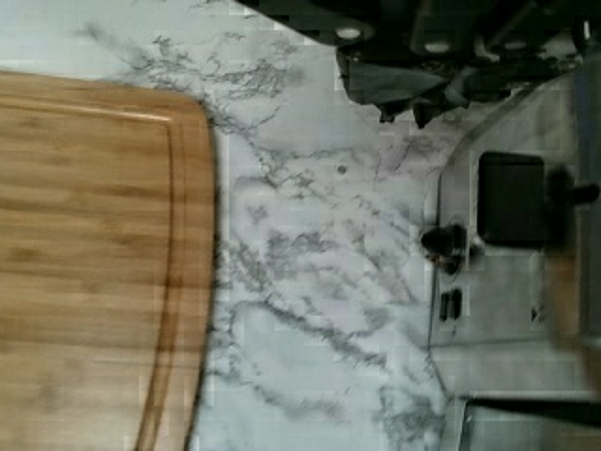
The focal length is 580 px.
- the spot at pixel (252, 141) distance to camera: 0.38 m
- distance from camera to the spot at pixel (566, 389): 0.23 m
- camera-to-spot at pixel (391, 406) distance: 0.36 m
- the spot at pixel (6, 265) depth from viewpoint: 0.33 m
